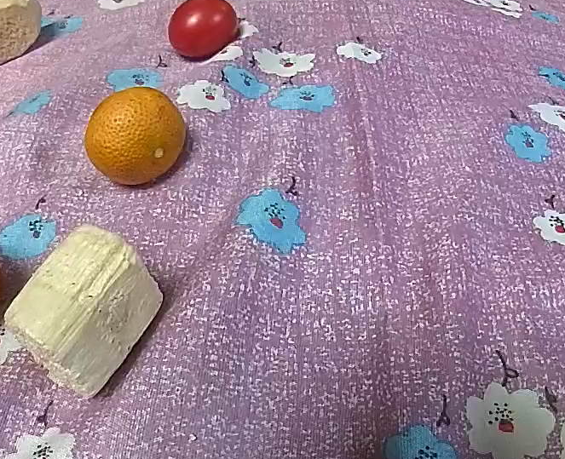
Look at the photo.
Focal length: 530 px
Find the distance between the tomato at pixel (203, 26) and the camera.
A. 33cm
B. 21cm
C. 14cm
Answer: B.
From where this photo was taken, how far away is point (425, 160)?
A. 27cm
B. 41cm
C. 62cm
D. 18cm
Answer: D.
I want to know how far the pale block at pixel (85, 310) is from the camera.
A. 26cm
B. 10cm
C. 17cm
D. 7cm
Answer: B.
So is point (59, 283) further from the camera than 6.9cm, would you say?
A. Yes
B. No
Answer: A.
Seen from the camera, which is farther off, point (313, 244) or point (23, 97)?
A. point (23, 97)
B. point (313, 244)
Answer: A.
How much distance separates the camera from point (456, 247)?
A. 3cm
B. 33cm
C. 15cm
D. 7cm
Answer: C.
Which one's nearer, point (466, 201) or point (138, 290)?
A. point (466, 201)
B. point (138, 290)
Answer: B.
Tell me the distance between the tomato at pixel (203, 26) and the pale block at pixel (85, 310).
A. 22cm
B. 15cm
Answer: B.
